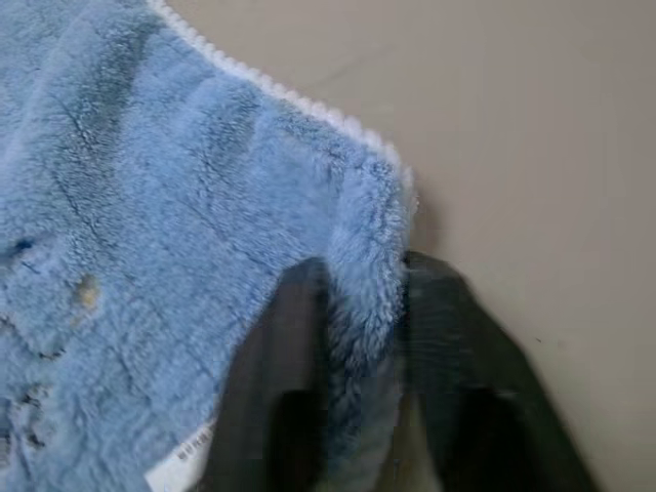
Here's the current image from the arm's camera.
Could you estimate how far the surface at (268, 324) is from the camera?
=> about 7.2 centimetres
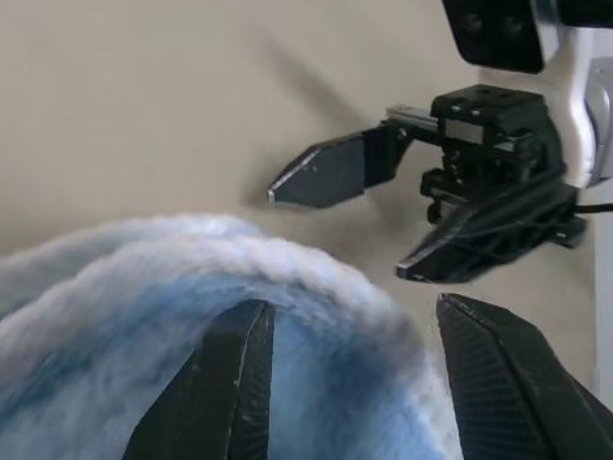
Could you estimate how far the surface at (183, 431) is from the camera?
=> about 6.2 centimetres
